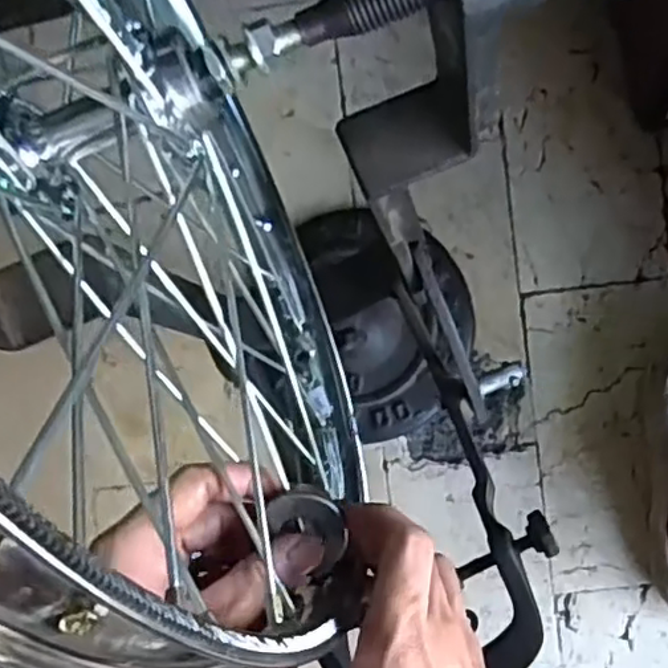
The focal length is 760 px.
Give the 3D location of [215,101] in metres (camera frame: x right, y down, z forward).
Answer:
(-0.040, -0.082, 0.317)

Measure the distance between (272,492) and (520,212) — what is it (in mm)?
507

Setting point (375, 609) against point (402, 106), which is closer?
point (375, 609)

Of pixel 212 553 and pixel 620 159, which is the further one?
pixel 620 159

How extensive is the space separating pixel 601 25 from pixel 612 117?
0.265 feet

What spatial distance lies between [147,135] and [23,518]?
18.4 centimetres

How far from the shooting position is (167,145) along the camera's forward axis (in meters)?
0.312

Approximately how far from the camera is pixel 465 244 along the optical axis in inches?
29.95

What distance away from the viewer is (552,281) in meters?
0.736

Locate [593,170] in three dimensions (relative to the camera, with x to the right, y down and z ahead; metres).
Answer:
(0.254, -0.157, 0.747)

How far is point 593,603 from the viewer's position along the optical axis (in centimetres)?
67.9

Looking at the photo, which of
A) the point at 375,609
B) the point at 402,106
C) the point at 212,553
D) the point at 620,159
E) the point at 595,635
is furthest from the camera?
the point at 620,159

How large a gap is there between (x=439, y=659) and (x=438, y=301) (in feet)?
0.892

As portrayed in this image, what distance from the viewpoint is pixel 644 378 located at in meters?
0.690

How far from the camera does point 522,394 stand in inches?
28.79

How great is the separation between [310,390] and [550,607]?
384mm

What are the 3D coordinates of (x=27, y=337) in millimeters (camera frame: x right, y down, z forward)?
(-161, 7, 459)

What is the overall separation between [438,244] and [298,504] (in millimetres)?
478

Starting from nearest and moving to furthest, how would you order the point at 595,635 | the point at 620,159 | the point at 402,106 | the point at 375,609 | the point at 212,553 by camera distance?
the point at 375,609 → the point at 212,553 → the point at 402,106 → the point at 595,635 → the point at 620,159

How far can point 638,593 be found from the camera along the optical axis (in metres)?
0.669

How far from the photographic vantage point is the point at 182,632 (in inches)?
7.28

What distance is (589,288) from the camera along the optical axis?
0.726m
